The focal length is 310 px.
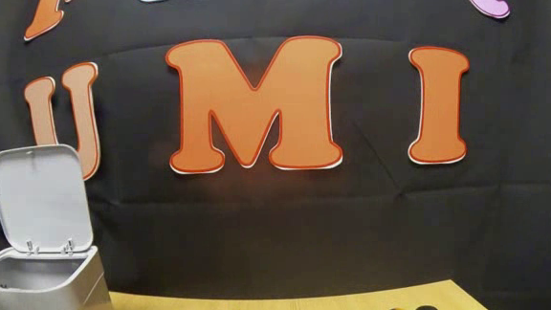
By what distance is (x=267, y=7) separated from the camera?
0.594 meters

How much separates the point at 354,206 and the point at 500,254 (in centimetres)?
47.9

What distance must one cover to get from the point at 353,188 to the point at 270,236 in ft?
0.696

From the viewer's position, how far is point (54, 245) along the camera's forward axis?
0.394 metres

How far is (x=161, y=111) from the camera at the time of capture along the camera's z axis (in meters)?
0.614

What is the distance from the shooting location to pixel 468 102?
0.606 metres

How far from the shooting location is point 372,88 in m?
0.602

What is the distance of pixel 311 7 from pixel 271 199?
478mm

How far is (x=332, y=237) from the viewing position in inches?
24.87

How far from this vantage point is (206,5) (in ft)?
1.966

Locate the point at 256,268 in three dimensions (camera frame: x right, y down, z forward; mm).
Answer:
(-46, 287, 642)

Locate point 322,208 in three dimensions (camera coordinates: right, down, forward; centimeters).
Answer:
(9.9, 12.6, 62.4)

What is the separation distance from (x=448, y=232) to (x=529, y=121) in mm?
413

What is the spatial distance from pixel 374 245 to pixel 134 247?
0.565 metres

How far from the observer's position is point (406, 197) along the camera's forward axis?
2.040 ft

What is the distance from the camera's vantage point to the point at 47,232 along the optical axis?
15.39 inches

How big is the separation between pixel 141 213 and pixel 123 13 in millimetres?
544

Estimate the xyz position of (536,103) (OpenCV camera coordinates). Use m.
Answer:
(0.703, -0.183, 0.601)
